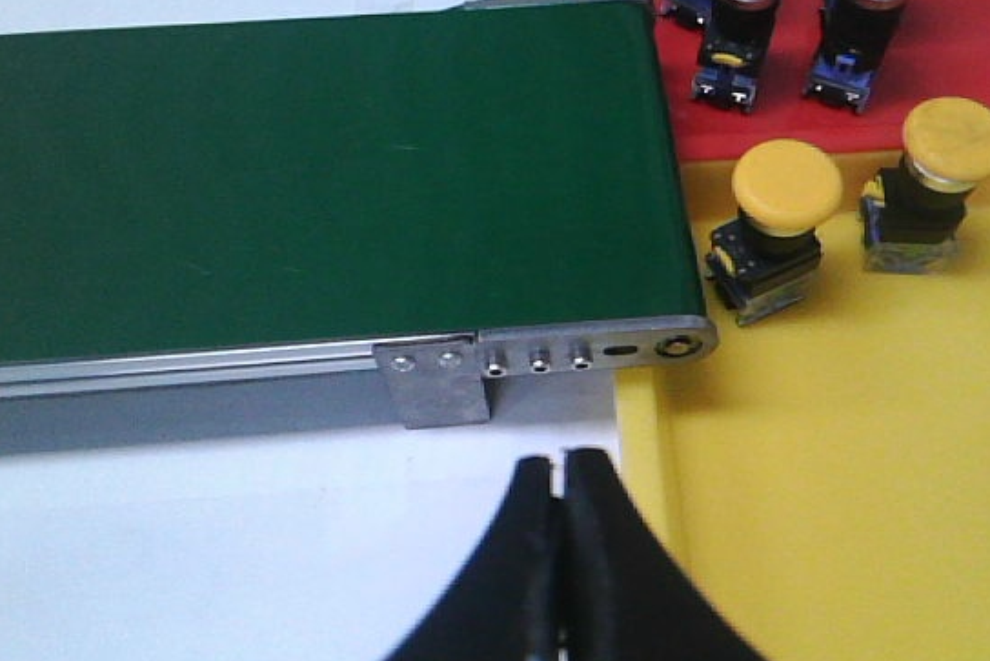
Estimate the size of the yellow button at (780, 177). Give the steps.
Real size ≈ 3.6 cm
Edges: (751, 149), (824, 221)
Apparent size = √((824 - 751)² + (221 - 149)²) = 103 px
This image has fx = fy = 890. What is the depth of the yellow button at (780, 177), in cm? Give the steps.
Distance = focal length × real size / apparent size = 890 × 3.6 / 103 = 31.1 cm
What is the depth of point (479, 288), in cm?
30.0
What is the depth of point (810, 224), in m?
0.307
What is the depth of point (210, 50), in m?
0.355
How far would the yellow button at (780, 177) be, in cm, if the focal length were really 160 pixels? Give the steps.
Distance = focal length × real size / apparent size = 160 × 3.6 / 103 = 5.6 cm
